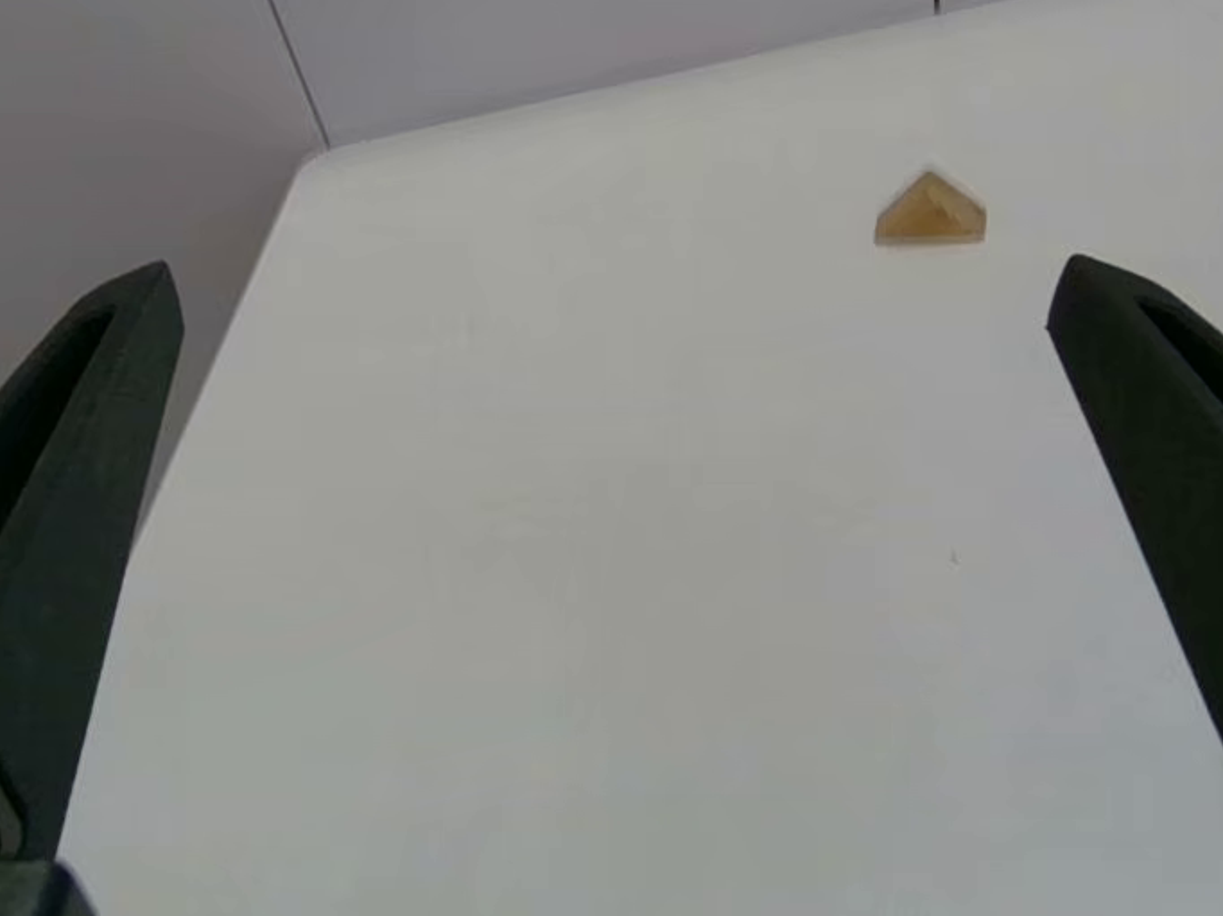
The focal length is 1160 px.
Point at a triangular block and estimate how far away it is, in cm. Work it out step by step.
Location: (931, 210)
Edge pixels: (885, 209), (980, 205)
Size in pixels = sqrt((980 - 885)**2 + (209 - 205)**2) = 95 px
True size ~ 4.1 cm
Depth = focal length * true size / size in pixels = 1160 * 4.1 / 95 = 50.1 cm
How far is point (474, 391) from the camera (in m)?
0.52
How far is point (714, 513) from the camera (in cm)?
42.3
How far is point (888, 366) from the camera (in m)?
0.46
